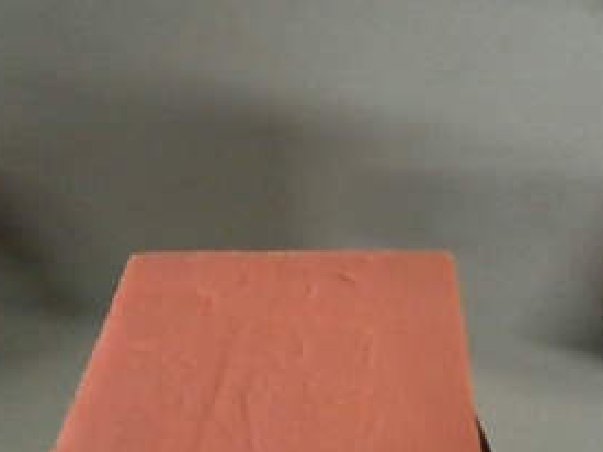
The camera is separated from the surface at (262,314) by 5.6 inches.
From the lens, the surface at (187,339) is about 5.4 inches away.
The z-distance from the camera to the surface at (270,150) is 8.5 inches.
